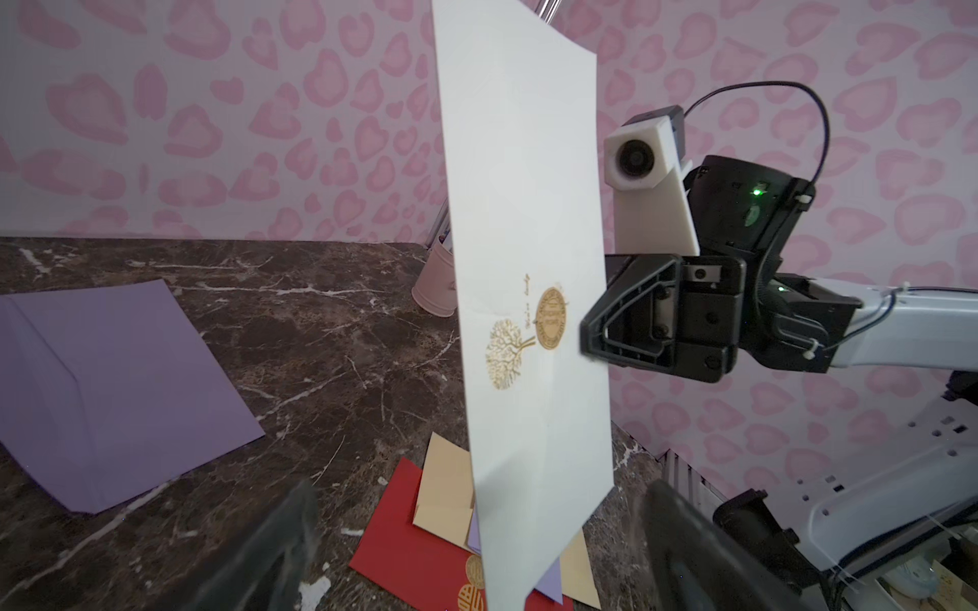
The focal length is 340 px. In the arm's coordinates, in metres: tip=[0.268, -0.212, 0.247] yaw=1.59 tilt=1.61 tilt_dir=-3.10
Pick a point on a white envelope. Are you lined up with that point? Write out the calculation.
White envelope: at (517, 77)
Going straight down, the gripper lands: below the image
Gap right in the image ≈ -0.038 m
Gap up in the image ≈ 0.078 m
Image right, in the arm's axes = (cos(yaw), sin(yaw)) = (cos(1.59), sin(1.59)) = (-0.019, 1.000)
Image up, in the arm's axes = (-sin(yaw), cos(yaw)) = (-1.000, -0.019)
Move = gap right × image right + gap up × image up = -0.038 × (-0.019, 1.000) + 0.078 × (-1.000, -0.019) = (-0.077, -0.039) m
Target = tip + move = (0.268, -0.212) + (-0.077, -0.039) = (0.191, -0.251) m
Distance to move = √((-0.077)² + (-0.039)²) = 0.086 m
Lined up (within 0.02 m)? 0.086 ≥ 0.02, so no
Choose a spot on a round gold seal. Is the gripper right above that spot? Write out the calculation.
Round gold seal: at (551, 308)
Going straight down, the gripper lands: below the image
Gap right in the image ≈ 0.016 m
Gap up in the image ≈ 0.067 m
Image right, in the arm's axes = (cos(yaw), sin(yaw)) = (cos(1.59), sin(1.59)) = (-0.019, 1.000)
Image up, in the arm's axes = (-sin(yaw), cos(yaw)) = (-1.000, -0.019)
Move = gap right × image right + gap up × image up = 0.016 × (-0.019, 1.000) + 0.067 × (-1.000, -0.019) = (-0.067, 0.015) m
Target = tip + move = (0.268, -0.212) + (-0.067, 0.015) = (0.201, -0.197) m
Distance to move = √((-0.067)² + 0.015²) = 0.069 m
Lined up (within 0.02 m)? 0.069 ≥ 0.02, so no
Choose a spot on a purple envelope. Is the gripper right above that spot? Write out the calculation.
Purple envelope: at (124, 406)
Going straight down, the gripper lands: below the image
Gap right in the image ≈ -0.203 m
Gap up in the image ≈ 0.156 m
Image right, in the arm's axes = (cos(yaw), sin(yaw)) = (cos(1.59), sin(1.59)) = (-0.019, 1.000)
Image up, in the arm's axes = (-sin(yaw), cos(yaw)) = (-1.000, -0.019)
Move = gap right × image right + gap up × image up = -0.203 × (-0.019, 1.000) + 0.156 × (-1.000, -0.019) = (-0.152, -0.206) m
Target = tip + move = (0.268, -0.212) + (-0.152, -0.206) = (0.116, -0.418) m
Distance to move = √((-0.152)² + (-0.206)²) = 0.256 m
Lined up (within 0.02 m)? 0.256 ≥ 0.02, so no
